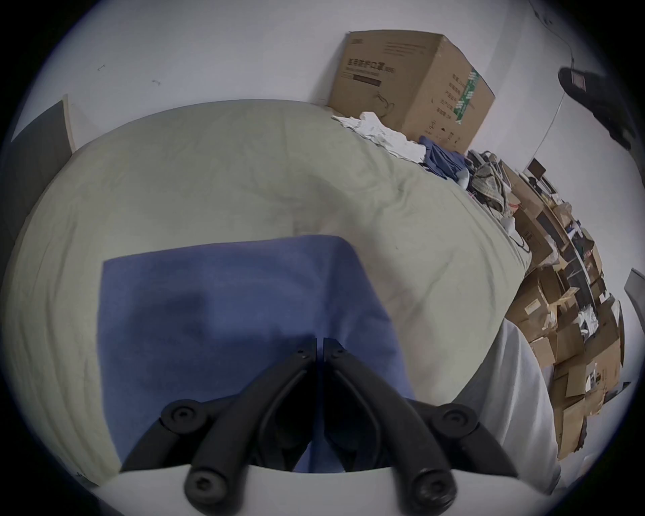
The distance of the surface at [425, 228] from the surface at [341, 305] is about 23 cm.
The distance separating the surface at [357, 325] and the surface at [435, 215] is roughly 30 cm.
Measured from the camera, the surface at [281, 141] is 36 cm away.
